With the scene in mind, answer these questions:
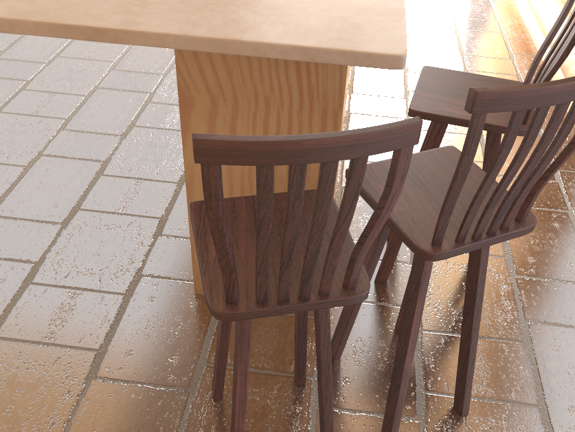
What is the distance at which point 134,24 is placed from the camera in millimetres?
1542

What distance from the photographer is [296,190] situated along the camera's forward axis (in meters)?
1.09

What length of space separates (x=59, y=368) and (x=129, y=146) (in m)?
1.53

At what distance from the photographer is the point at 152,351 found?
7.57 ft

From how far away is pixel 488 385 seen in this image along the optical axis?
224 centimetres

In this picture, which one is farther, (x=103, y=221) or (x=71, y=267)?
(x=103, y=221)

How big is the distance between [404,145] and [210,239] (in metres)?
0.61

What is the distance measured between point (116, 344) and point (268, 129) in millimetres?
1022

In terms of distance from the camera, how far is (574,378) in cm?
228

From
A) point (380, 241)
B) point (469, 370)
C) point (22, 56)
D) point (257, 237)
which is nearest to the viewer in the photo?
point (257, 237)

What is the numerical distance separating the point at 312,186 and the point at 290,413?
2.61 ft

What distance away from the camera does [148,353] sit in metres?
2.30

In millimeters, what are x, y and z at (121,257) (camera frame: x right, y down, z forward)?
(-738, 185, 2715)

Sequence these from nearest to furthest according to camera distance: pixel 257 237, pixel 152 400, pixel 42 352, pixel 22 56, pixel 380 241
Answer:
pixel 257 237, pixel 380 241, pixel 152 400, pixel 42 352, pixel 22 56

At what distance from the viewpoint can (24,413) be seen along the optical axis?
208 cm

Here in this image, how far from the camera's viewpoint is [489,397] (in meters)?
2.19

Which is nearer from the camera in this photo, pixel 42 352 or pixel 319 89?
pixel 319 89

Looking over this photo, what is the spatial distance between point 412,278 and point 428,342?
30.4 inches

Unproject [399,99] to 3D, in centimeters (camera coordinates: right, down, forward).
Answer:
(74, -77, 403)

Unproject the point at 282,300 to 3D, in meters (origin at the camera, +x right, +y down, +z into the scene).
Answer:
(-0.01, 0.19, 1.36)

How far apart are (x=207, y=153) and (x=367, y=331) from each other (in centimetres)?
158

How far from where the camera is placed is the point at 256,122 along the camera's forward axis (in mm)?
2021

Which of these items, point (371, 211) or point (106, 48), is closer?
point (371, 211)
